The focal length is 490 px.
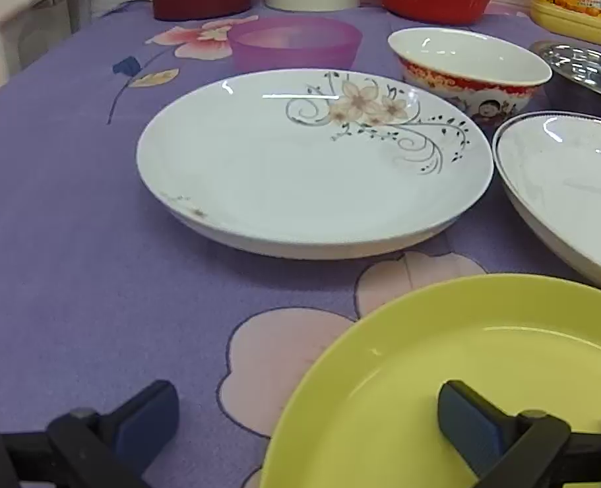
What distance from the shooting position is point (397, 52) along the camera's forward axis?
0.947ft

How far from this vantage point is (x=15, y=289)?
0.20 m

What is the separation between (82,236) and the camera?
0.740 feet

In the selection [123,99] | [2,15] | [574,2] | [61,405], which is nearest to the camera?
[61,405]

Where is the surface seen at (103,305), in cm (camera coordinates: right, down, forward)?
(-8.2, 2.4, 19.1)

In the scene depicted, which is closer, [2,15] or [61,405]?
[61,405]

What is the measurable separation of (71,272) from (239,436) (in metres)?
0.11

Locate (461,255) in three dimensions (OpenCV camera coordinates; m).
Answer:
(0.073, 0.005, 0.216)

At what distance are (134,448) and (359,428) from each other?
0.239 feet

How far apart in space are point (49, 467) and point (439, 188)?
209 mm

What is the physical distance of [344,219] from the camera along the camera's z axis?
230 millimetres

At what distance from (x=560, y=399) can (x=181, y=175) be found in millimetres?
198

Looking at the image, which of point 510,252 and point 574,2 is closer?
point 510,252

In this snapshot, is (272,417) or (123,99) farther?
(123,99)

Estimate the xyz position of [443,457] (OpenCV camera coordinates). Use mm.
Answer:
(45, 67, 141)

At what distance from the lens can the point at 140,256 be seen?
0.21 meters

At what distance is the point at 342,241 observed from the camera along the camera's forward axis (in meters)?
0.18

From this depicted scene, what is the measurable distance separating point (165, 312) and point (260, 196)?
0.08 metres

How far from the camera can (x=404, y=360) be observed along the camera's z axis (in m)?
0.17

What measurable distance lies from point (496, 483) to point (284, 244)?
125mm

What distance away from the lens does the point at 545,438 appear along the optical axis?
8.2 centimetres

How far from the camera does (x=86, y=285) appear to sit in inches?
7.86

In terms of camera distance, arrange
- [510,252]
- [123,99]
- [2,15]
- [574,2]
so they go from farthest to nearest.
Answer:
[574,2] > [2,15] > [123,99] > [510,252]
